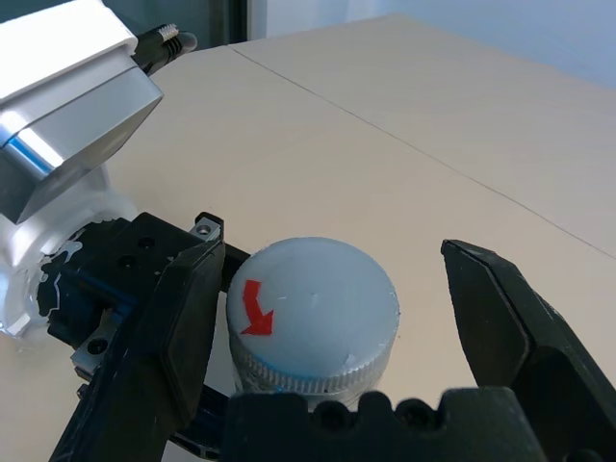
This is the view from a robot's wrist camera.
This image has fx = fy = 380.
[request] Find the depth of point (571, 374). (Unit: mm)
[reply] It's roughly 74 millimeters from the lens.
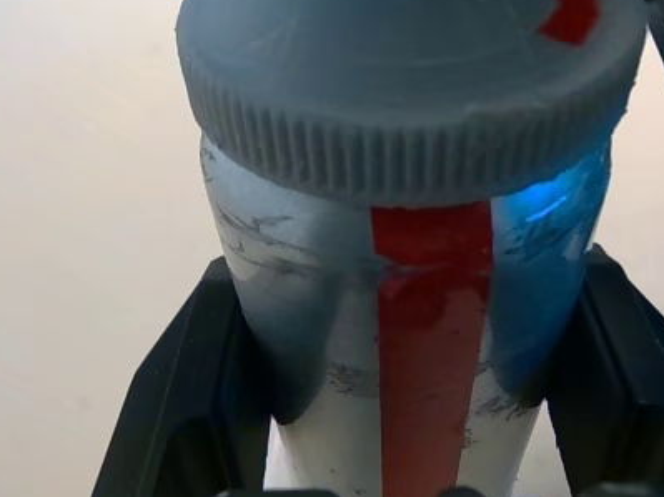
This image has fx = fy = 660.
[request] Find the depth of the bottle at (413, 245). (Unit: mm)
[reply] It's roughly 70 millimeters from the lens.
